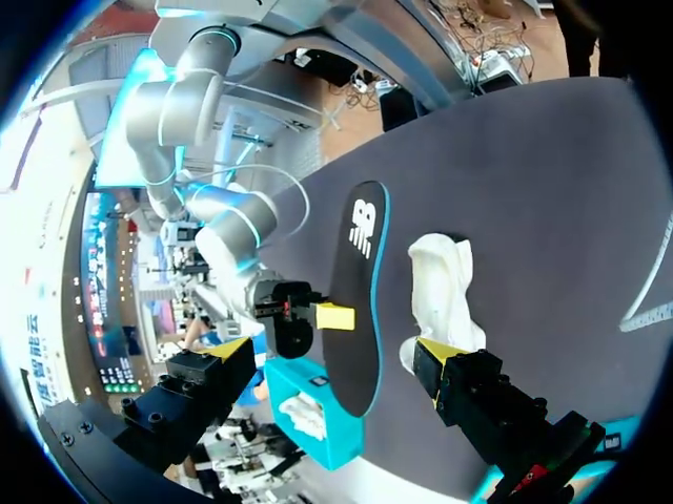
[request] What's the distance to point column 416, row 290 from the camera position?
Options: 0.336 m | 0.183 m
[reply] 0.336 m
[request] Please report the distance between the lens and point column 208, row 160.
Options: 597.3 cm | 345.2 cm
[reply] 345.2 cm
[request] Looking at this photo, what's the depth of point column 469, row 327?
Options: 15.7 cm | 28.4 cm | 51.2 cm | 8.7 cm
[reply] 28.4 cm
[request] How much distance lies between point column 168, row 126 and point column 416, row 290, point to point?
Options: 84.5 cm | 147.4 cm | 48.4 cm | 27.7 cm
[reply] 48.4 cm
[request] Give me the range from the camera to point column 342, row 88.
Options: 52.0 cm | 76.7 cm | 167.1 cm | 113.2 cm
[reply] 167.1 cm
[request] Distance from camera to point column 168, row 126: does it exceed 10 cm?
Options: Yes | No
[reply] Yes
